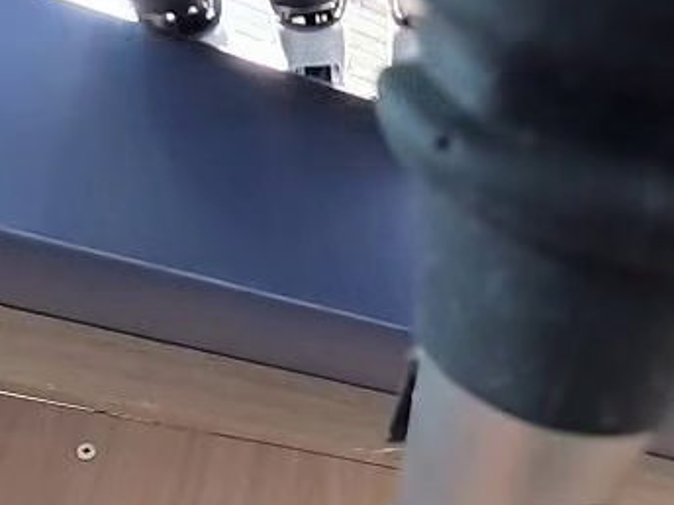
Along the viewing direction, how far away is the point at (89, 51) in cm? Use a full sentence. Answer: From the lens, the point at (89, 51) is about 11.3 centimetres away.
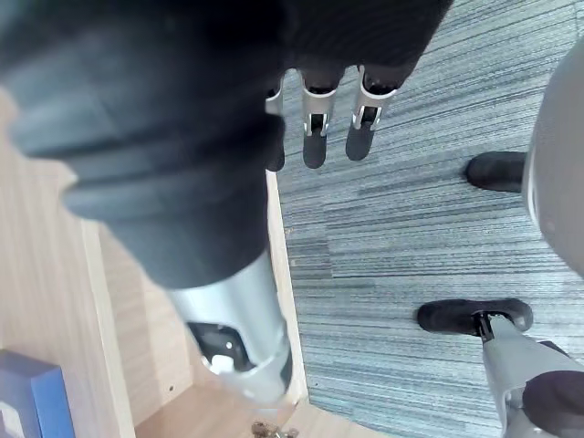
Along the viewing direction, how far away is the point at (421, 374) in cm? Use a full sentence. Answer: From the lens, the point at (421, 374) is about 59.3 centimetres away.
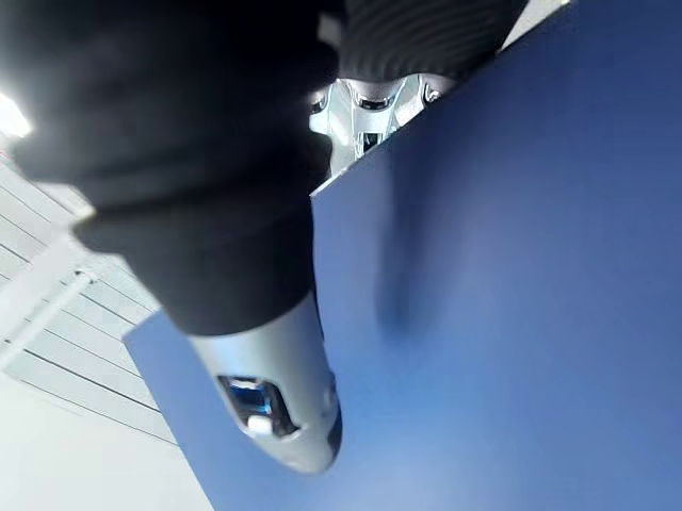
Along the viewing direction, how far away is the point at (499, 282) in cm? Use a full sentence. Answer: From the lens, the point at (499, 282) is about 13.7 centimetres away.
